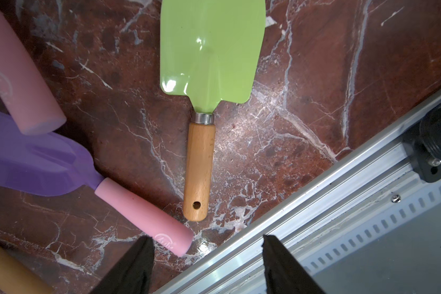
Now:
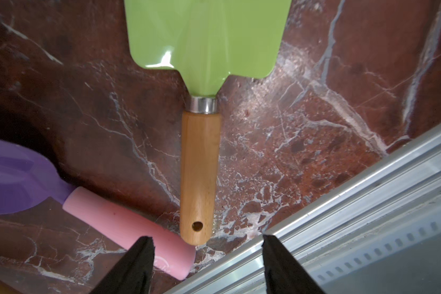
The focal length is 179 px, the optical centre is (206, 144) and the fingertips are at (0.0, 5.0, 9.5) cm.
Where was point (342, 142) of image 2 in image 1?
[302, 150]
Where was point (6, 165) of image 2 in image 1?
[58, 157]
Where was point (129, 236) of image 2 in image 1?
[143, 217]
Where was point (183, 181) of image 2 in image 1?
[187, 172]
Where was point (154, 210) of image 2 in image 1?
[162, 201]
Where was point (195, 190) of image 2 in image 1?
[196, 176]
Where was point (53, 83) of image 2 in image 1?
[103, 100]
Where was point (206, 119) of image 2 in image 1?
[206, 127]
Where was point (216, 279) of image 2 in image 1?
[208, 272]
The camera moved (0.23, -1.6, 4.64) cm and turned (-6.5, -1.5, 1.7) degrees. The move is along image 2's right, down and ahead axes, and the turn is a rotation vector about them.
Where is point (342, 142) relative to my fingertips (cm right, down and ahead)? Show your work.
Same point in image 1: (302, 150)
Lens distortion: small
Without the rotation = (302, 150) rotated by (6.5, 1.5, -1.7) degrees = (308, 127)
Shift in x = 308 - 342 = -34 px
Pixels from centre = 308 - 206 = 102 px
Depth = (focal length * move right - pixels from centre * move ahead) / shift = (179 * 0.23 - 102 * 4.64) / (-34) = (41.17 - 473.28) / (-34) = -432.11 / (-34) = 12.7 cm
Right of the camera = (x - centre x) * depth / focal length = (342 - 206) * 12.7 / 179 = 9.6 cm
Down from the camera = (y - centre y) * depth / focal length = (142 - 144) * 12.7 / 179 = -0.1 cm
Offset = (right, down, depth) - fingertips = (9.6, -0.1, 12.7) - (0.0, 5.0, 9.5) = (9.6, -5.1, 3.2) cm
Is that point where the fingertips would close? no
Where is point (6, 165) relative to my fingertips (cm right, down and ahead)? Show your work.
Same point in image 1: (58, 157)
Lens distortion: small
Without the rotation = (58, 157) rotated by (6.5, 1.5, -1.7) degrees = (66, 141)
Shift in x = 66 - 6 = 60 px
Pixels from centre = 66 - 206 = -140 px
Depth = (focal length * move right - pixels from centre * move ahead) / shift = (179 * 0.23 - (-140) * 4.64) / 60 = (41.17 - (-649.6)) / 60 = 690.77 / 60 = 11.5 cm
Right of the camera ~ -13.0 cm
Down from the camera ~ 1.3 cm
Offset = (right, down, depth) - fingertips = (-13.0, 1.3, 11.5) - (0.0, 5.0, 9.5) = (-13.0, -3.7, 2.0) cm
Is that point where the fingertips would close? no
